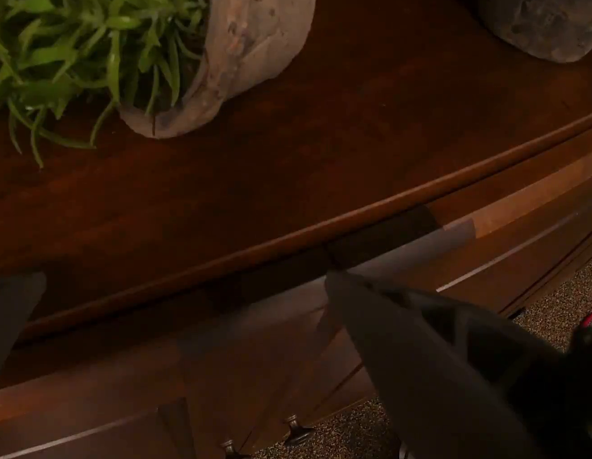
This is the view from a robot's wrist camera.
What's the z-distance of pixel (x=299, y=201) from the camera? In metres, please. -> I'd say 0.161 m.
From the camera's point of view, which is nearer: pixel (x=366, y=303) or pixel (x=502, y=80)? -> Pretty sure it's pixel (x=366, y=303).
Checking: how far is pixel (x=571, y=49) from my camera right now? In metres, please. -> Maybe 0.220 m.
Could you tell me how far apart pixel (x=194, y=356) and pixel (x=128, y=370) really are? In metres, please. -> About 0.022 m, straight-line.
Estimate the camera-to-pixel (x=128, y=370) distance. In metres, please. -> About 0.133 m.
